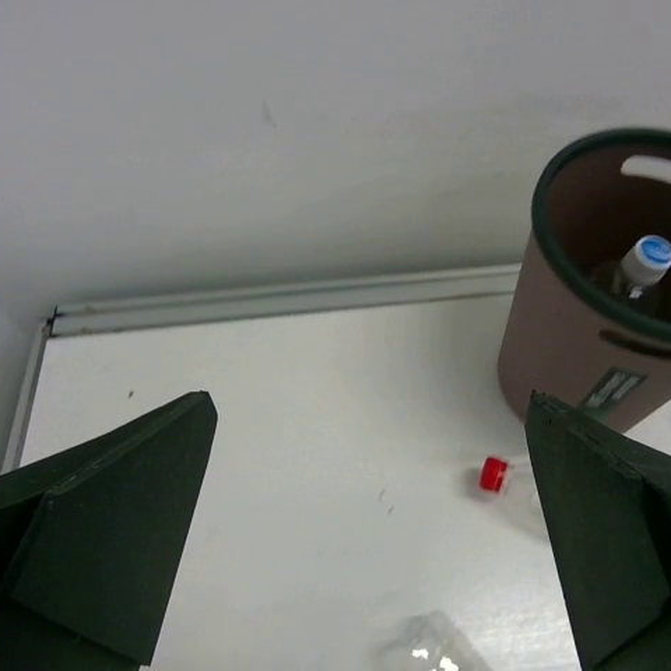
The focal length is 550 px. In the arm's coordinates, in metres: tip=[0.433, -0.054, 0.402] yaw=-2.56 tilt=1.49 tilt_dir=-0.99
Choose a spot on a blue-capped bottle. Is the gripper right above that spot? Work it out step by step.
Blue-capped bottle: pixel (631, 278)
Where the gripper would land: (374, 621)
Offset right in the image ~ 0.192 m
Offset up in the image ~ 0.201 m
Image right, in the arm's axes = (cos(yaw), sin(yaw)) = (cos(-2.56), sin(-2.56)) = (-0.836, -0.549)
Image up, in the arm's axes = (-sin(yaw), cos(yaw)) = (0.549, -0.836)
Move = offset right * image right + offset up * image up = 0.192 * (-0.836, -0.549) + 0.201 * (0.549, -0.836) = (-0.050, -0.273) m
Goal = tip + move = (0.433, -0.054) + (-0.050, -0.273) = (0.383, -0.327) m
Distance to move = sqrt((-0.050)**2 + (-0.273)**2) = 0.278 m
Lined up (within 0.02 m)? 0.278 >= 0.02, so no
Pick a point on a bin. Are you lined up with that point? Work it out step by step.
Bin: pixel (625, 185)
Where the gripper would land: (374, 621)
Offset right in the image ~ 0.215 m
Offset up in the image ~ 0.306 m
Image right, in the arm's axes = (cos(yaw), sin(yaw)) = (cos(-2.56), sin(-2.56)) = (-0.836, -0.549)
Image up, in the arm's axes = (-sin(yaw), cos(yaw)) = (0.549, -0.836)
Move = offset right * image right + offset up * image up = 0.215 * (-0.836, -0.549) + 0.306 * (0.549, -0.836) = (-0.012, -0.374) m
Goal = tip + move = (0.433, -0.054) + (-0.012, -0.374) = (0.421, -0.428) m
Distance to move = sqrt((-0.012)**2 + (-0.374)**2) = 0.374 m
Lined up (within 0.02 m)? 0.374 >= 0.02, so no
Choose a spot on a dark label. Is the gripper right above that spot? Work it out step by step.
Dark label: pixel (615, 383)
Where the gripper would land: (374, 621)
Offset right in the image ~ 0.186 m
Offset up in the image ~ 0.142 m
Image right, in the arm's axes = (cos(yaw), sin(yaw)) = (cos(-2.56), sin(-2.56)) = (-0.836, -0.549)
Image up, in the arm's axes = (-sin(yaw), cos(yaw)) = (0.549, -0.836)
Move = offset right * image right + offset up * image up = 0.186 * (-0.836, -0.549) + 0.142 * (0.549, -0.836) = (-0.078, -0.221) m
Goal = tip + move = (0.433, -0.054) + (-0.078, -0.221) = (0.355, -0.275) m
Distance to move = sqrt((-0.078)**2 + (-0.221)**2) = 0.234 m
Lined up (within 0.02 m)? 0.234 >= 0.02, so no
